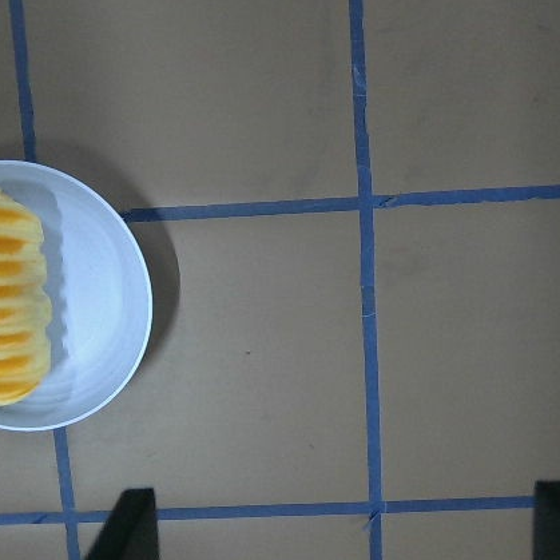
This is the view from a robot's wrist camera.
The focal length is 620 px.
How much do the fingers need to go left or right to get in line with the white bowl located at <98, 288> in cm? Use a full sentence.
Answer:
The side offset from the fingertips to the white bowl located at <98, 288> works out to 16.3 cm left.
Up or down relative to the camera picture to get the arm pointing at the white bowl located at <98, 288>? Use a full sentence.
Answer:
Judging by the wrist camera, the tool tip reaches alignment with the white bowl located at <98, 288> by moving up.
How much more forward travel do the fingers need to be level with the white bowl located at <98, 288> in cm? Use a full sentence.
Answer:
The gripper's remaining advance to be level with the white bowl located at <98, 288> is 31.6 cm.
